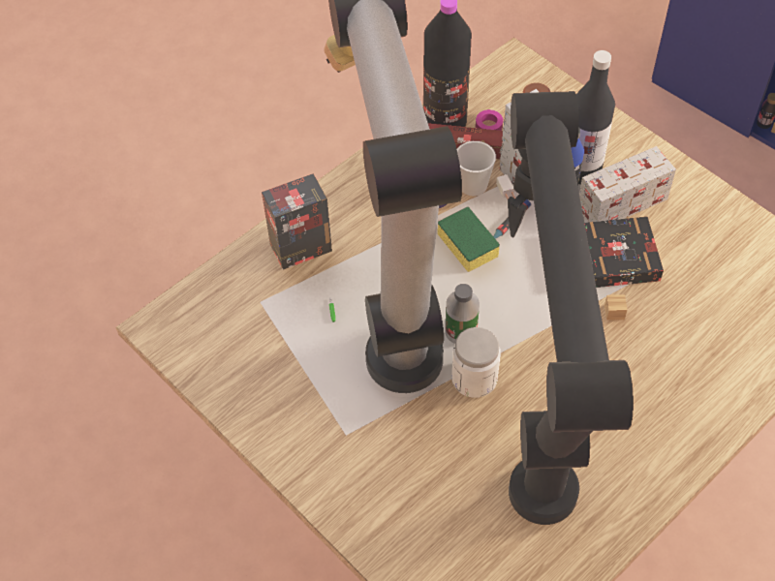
camera depth of the bottle located at (447, 67) (m): 2.2
distance camera to the jar located at (476, 362) (m): 1.9
depth of the plug located at (505, 186) (m): 2.3
the spot at (600, 341) range from camera (m): 1.5
measured depth of the sponge located at (468, 239) (m): 2.2
more remote of the spot at (766, 482) and the spot at (533, 518): spot at (766, 482)
depth to the spot at (567, 162) (m): 1.7
